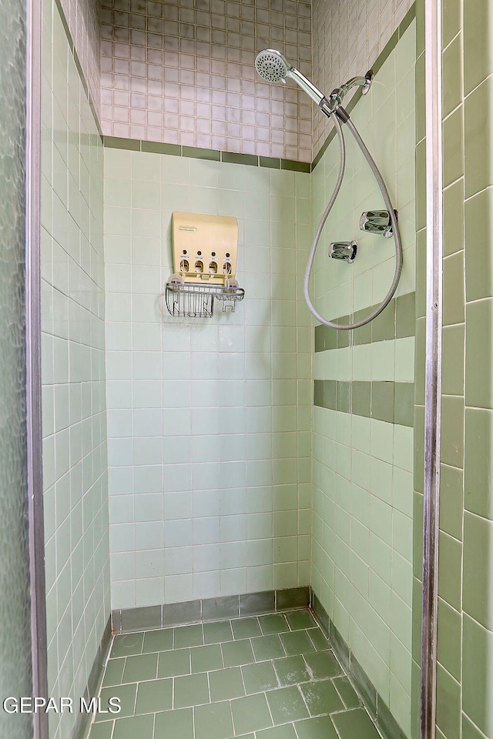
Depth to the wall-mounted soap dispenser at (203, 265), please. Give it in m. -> 1.63 m
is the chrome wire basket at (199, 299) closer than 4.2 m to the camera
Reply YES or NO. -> YES
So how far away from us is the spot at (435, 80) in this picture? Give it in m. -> 0.93 m
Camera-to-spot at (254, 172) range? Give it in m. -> 1.75 m
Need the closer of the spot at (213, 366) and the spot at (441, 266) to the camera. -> the spot at (441, 266)
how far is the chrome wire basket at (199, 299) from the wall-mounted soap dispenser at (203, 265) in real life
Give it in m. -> 0.13 m
